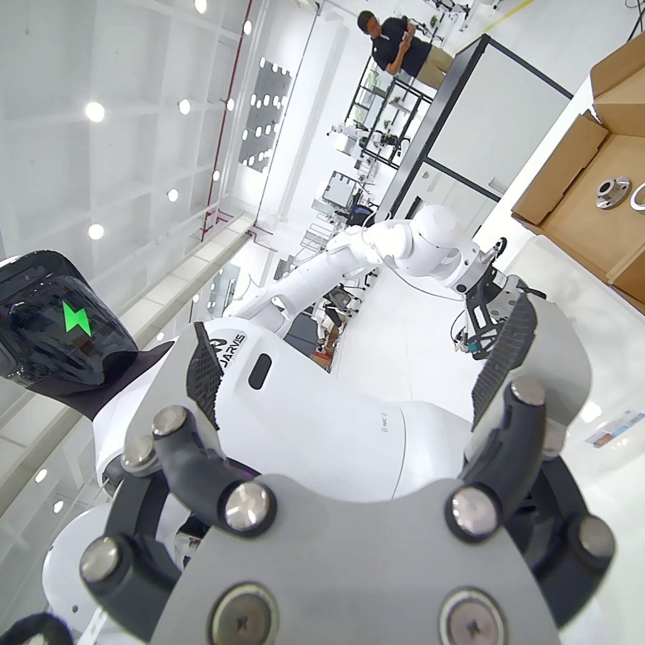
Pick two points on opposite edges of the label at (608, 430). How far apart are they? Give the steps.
Real size ~ 6.5 cm
Opposite edges: (590, 443), (636, 413)
Size in pixels = sqrt((636 - 590)**2 + (443 - 413)**2) = 55 px
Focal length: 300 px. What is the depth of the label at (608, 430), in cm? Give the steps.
Distance = focal length * real size / size in pixels = 300 * 6.5 / 55 = 35.5 cm
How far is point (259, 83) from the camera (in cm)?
599.4
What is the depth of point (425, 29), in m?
5.207
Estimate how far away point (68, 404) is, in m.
0.440
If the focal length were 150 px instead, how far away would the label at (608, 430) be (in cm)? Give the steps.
Distance = focal length * real size / size in pixels = 150 * 6.5 / 55 = 17.7 cm
